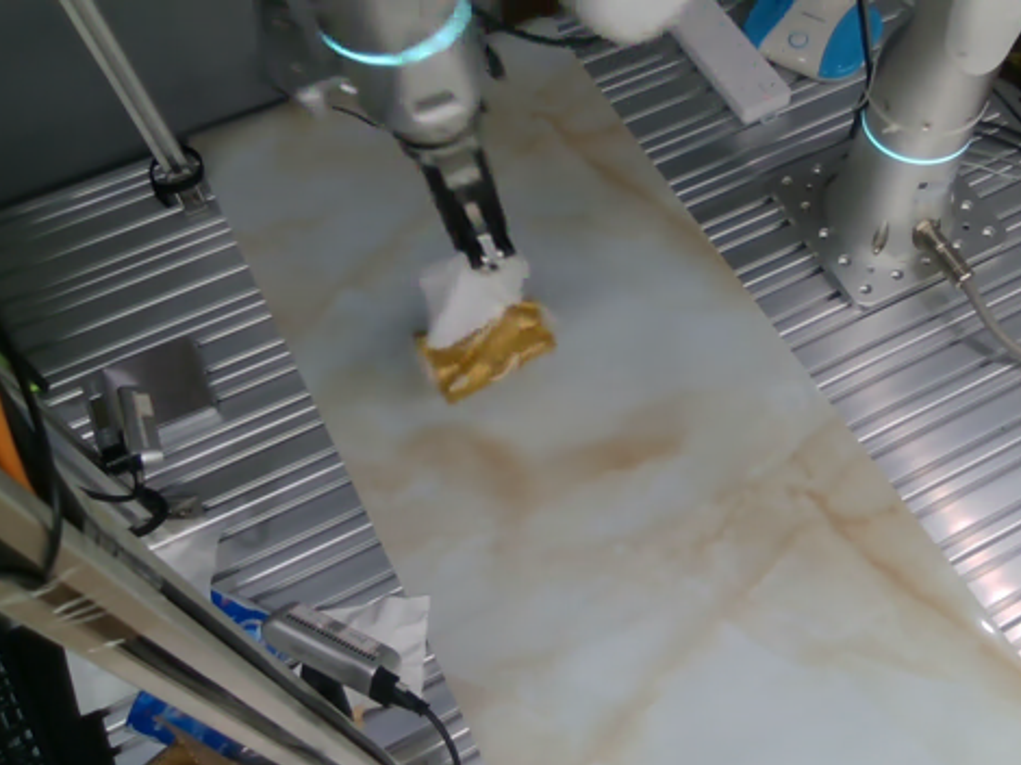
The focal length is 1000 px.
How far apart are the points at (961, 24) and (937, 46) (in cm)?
4.7
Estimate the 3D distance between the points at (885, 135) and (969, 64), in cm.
13.1
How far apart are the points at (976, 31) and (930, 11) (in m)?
0.046
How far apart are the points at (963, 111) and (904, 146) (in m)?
0.070
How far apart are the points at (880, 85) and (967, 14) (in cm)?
15.5
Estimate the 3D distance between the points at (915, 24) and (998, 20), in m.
0.079
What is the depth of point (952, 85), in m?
0.987
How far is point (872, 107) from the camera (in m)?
1.068
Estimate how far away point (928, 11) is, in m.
0.928
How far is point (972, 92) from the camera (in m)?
1.006
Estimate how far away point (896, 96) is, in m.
1.025
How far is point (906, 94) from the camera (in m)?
1.014
